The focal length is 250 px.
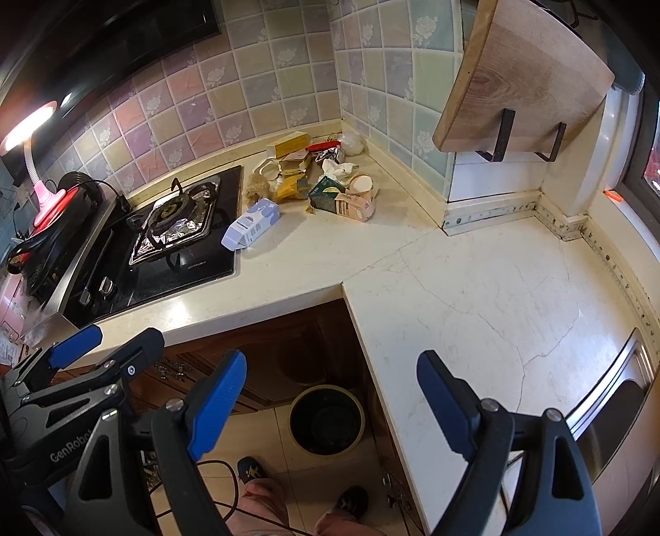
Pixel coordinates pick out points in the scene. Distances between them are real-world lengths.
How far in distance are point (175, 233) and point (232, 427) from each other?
0.831 metres

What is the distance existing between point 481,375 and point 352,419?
2.388 ft

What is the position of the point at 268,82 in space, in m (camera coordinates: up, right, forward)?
(0.539, -0.169, 0.504)

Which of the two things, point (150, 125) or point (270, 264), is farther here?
point (150, 125)

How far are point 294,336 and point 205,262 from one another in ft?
0.679

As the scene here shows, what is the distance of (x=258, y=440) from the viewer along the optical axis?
83.7cm

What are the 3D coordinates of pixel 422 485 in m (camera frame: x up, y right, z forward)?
(-0.193, 0.087, 0.171)

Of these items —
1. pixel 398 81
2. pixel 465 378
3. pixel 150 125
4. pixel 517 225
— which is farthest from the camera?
pixel 150 125

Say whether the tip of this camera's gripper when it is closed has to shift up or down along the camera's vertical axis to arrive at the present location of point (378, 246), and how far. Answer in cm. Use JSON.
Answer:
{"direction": "up", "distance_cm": 8.9}

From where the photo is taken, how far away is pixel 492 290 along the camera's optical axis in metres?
0.289

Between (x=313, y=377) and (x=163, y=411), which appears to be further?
(x=313, y=377)

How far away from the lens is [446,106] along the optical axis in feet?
0.644

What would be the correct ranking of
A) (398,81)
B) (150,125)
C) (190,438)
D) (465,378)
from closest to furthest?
(190,438), (465,378), (398,81), (150,125)

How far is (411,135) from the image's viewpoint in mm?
359

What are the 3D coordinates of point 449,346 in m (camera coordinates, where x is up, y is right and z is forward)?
(-0.072, 0.133, 0.256)

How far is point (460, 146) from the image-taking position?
0.798 feet

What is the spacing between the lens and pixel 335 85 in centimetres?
55.5

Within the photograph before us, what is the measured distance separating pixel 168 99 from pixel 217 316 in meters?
0.627

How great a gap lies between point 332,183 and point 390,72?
240 mm

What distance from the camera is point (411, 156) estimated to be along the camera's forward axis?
39.1 centimetres

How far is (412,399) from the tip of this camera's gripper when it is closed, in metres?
0.152

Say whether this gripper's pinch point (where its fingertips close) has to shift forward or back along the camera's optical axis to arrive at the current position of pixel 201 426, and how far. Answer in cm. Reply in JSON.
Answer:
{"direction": "back", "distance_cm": 6.2}

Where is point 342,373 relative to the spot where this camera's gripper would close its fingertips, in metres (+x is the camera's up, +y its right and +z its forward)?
(-0.228, 0.033, 0.572)

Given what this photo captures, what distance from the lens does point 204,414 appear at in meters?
0.071

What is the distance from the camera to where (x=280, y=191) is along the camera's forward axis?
0.433m

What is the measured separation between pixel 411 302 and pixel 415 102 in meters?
0.307

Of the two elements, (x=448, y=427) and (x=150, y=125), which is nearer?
(x=448, y=427)
